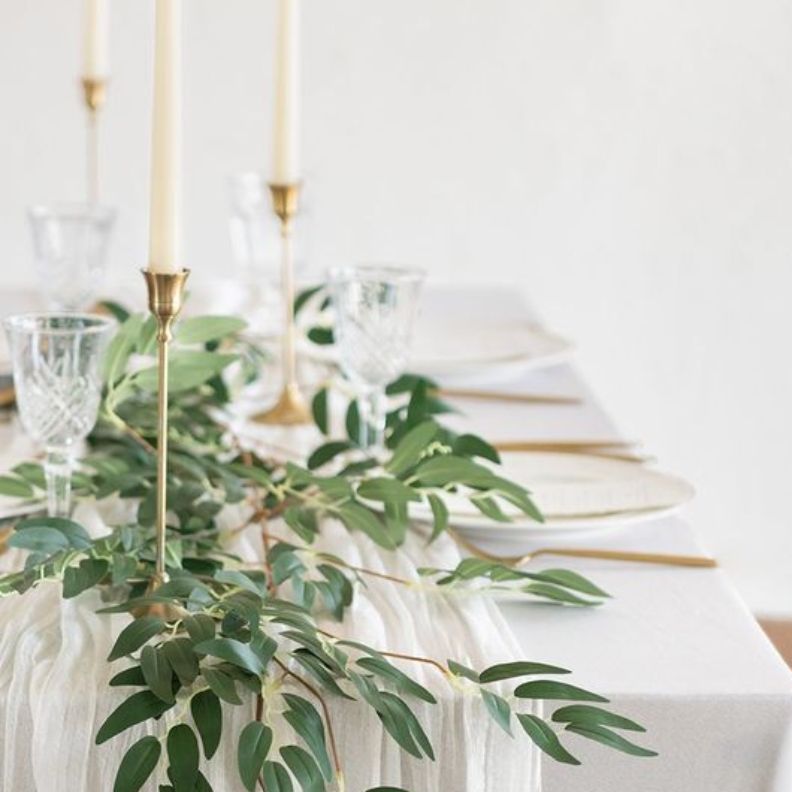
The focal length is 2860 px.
> What depth does the camera see the gold cutlery at column 588, row 555 at? (in metres) A rough figure will do. Reply in plain English.
2.2 metres or so.
> Quick one: depth of the white dinner plate at column 577, row 498? (in metres) A rough figure will do. Reply in plain English.
2.3 metres.
> Distance of the stemmed glass goblet at column 57, row 387 from the lens? (in metres) A rough figure will do. Reply in plain English.
Depth: 2.1 metres.
> depth of the surface at column 226, row 647
(in metres) A rough figure will do. Reply in plain English.
The camera is 1.8 metres from the surface at column 226, row 647.
> Checking: how far is the brass candlestick holder at column 165, row 320 from my camera right now? (in metres) A rough figure will do. Reply in plain English.
Looks like 1.9 metres.
> Compute the depth of the tall candlestick at column 168, row 111 in camera coordinates. (in metres) A rough figure will do. Reply in plain English.
1.9 metres, roughly.
